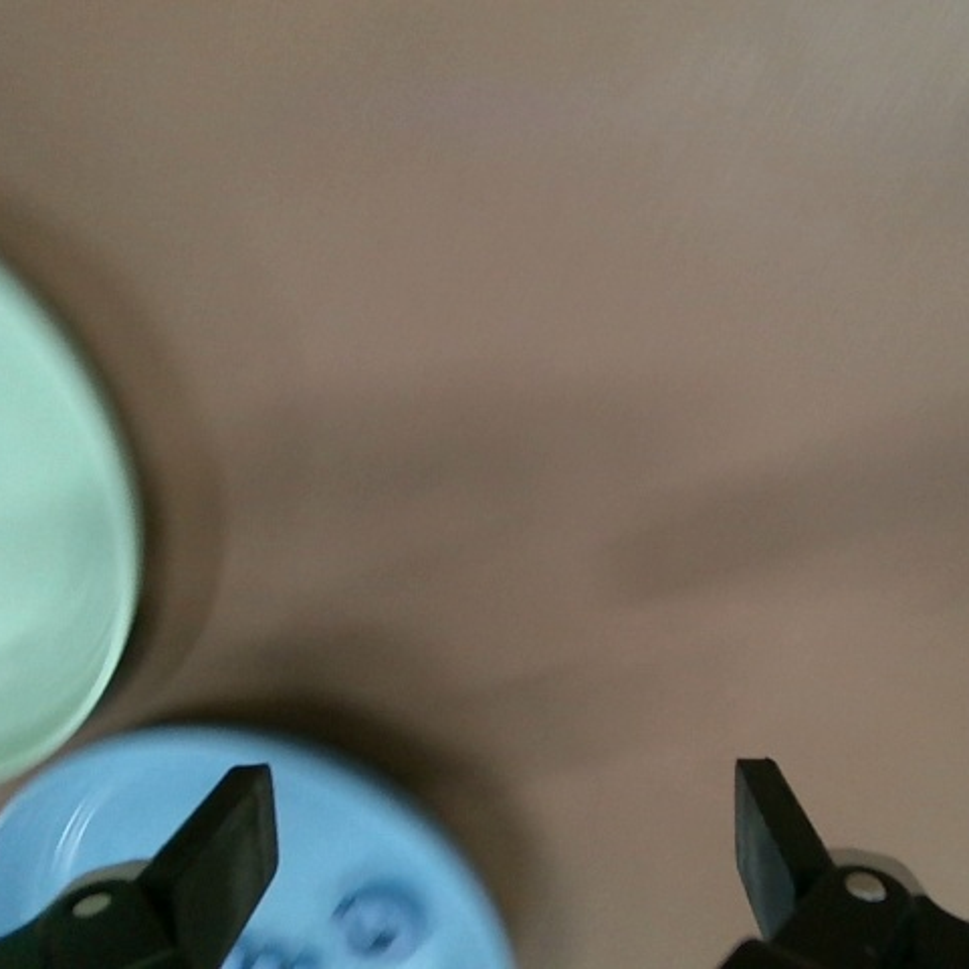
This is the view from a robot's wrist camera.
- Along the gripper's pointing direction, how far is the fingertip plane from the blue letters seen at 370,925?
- The blue letters seen at 370,925: 11 cm.
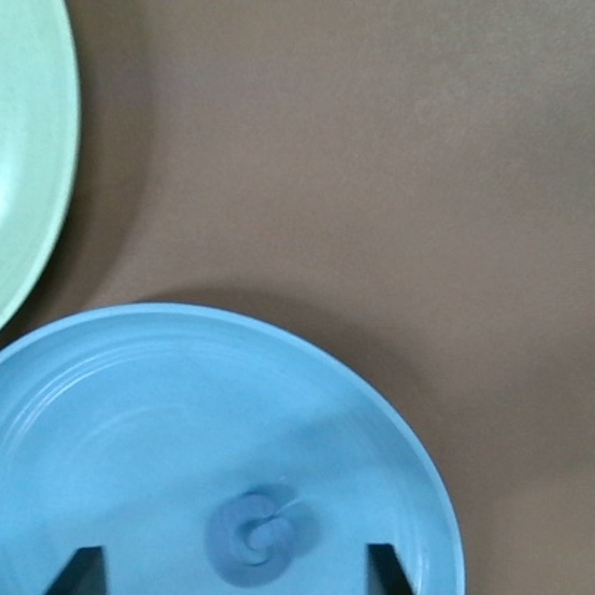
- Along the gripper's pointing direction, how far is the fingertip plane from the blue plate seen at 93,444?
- The blue plate seen at 93,444: 6 cm.
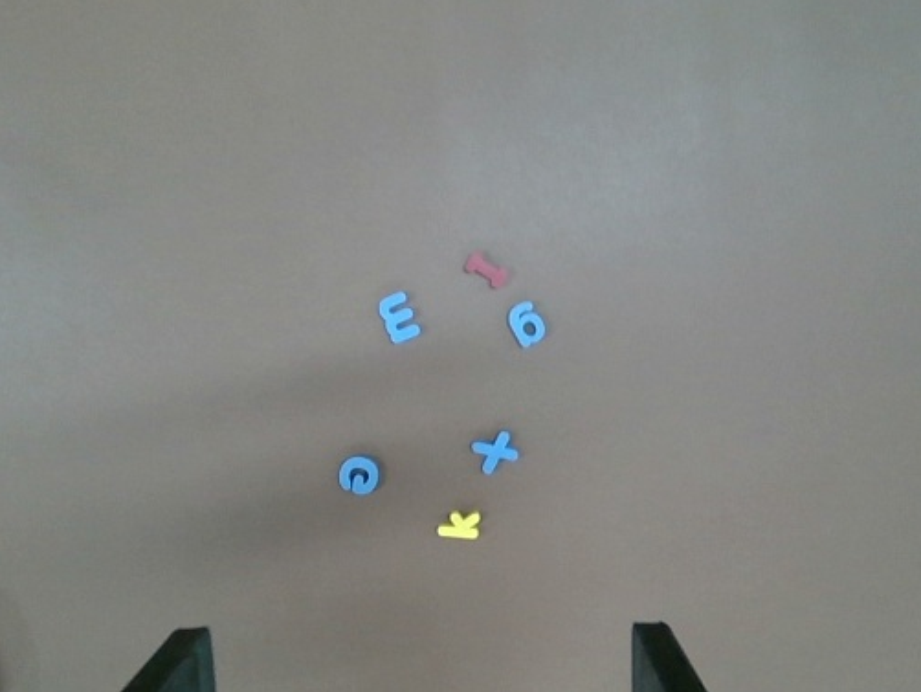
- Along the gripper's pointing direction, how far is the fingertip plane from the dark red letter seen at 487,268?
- The dark red letter seen at 487,268: 41 cm.
